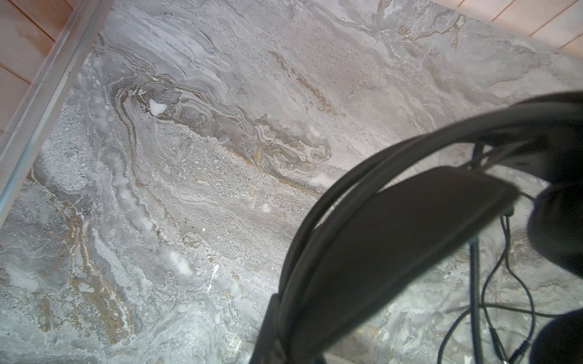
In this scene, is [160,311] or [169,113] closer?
[160,311]

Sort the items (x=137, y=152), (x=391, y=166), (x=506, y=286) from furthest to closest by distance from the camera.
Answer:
(x=506, y=286), (x=137, y=152), (x=391, y=166)

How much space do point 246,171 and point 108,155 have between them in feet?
0.53

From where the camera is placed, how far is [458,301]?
26.2cm

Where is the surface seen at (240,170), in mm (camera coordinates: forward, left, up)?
(254, 56, 19)

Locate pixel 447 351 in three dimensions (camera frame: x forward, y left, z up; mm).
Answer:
(252, -200, -189)

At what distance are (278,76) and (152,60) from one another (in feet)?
0.53

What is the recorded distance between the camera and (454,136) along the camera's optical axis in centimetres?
6.3

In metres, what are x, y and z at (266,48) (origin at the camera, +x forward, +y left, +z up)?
(0.284, 0.027, 0.181)

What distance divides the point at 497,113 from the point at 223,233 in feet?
0.78

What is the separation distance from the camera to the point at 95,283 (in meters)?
0.22

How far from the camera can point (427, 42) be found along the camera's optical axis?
12.52 inches

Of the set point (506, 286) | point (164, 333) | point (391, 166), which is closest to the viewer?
point (391, 166)

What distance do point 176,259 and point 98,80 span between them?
0.744 feet

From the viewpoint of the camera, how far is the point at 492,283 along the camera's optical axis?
272 mm

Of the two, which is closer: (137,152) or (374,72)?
(137,152)

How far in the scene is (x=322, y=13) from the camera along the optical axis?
30.4 cm

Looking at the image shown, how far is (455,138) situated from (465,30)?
0.42 metres

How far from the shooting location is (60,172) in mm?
231

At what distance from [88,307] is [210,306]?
0.12m

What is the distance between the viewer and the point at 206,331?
0.736ft

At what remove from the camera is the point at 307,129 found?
27.3 cm

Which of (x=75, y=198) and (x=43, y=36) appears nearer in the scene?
(x=75, y=198)
